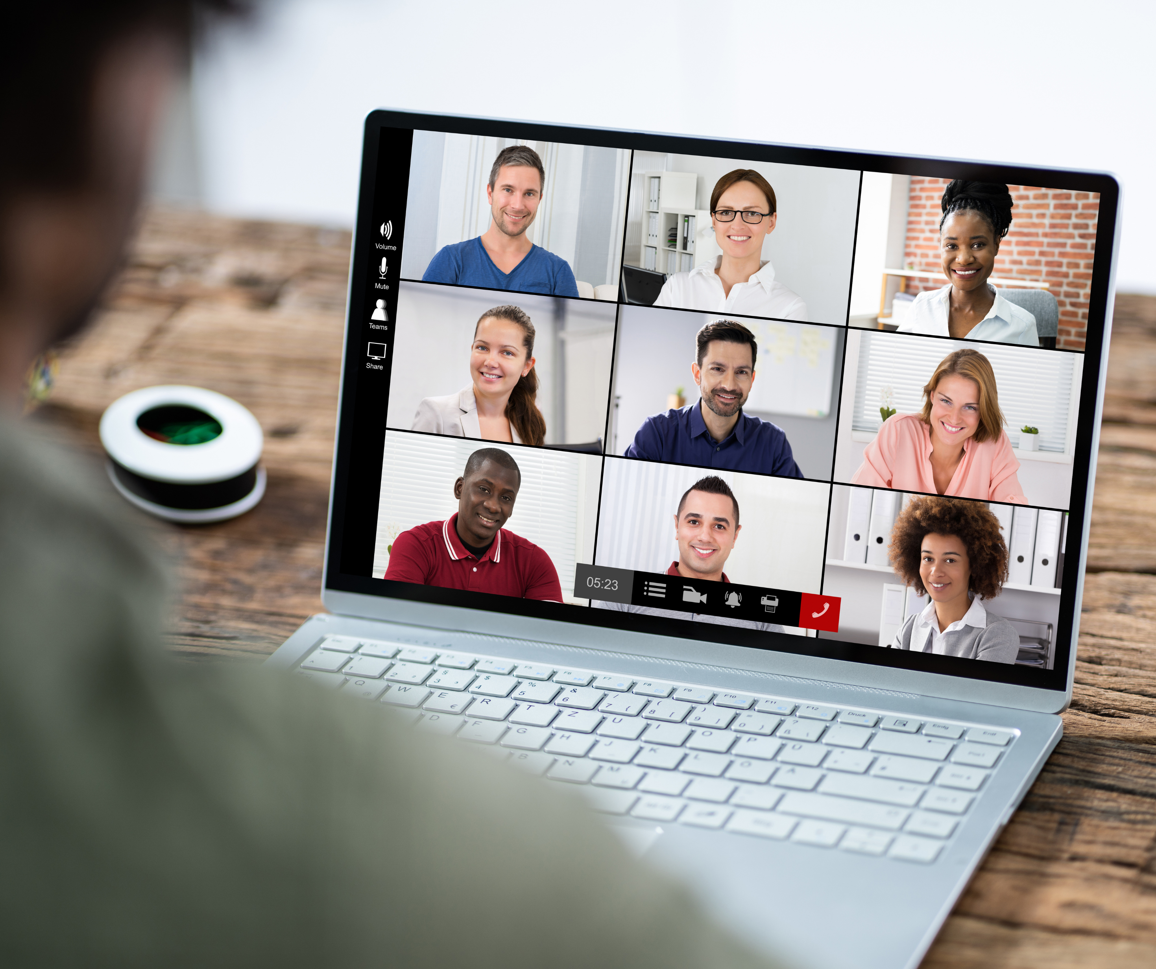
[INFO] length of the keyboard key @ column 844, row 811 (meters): 0.049
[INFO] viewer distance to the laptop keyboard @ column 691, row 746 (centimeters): 59.1
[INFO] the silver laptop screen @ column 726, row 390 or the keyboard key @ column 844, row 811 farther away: silver laptop screen
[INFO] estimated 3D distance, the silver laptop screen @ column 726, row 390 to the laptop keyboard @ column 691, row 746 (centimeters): 16.0
